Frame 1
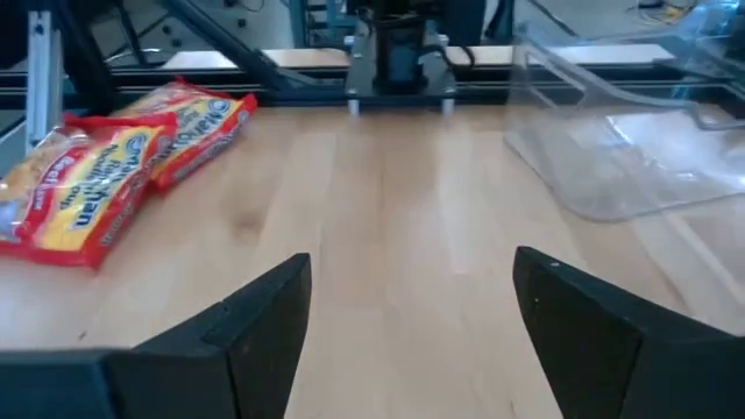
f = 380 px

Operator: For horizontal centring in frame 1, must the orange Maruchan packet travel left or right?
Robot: right
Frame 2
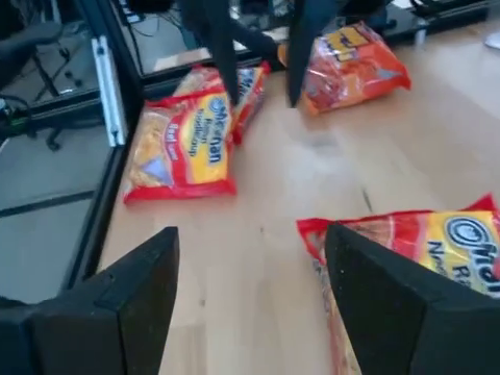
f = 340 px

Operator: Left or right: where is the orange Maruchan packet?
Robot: right
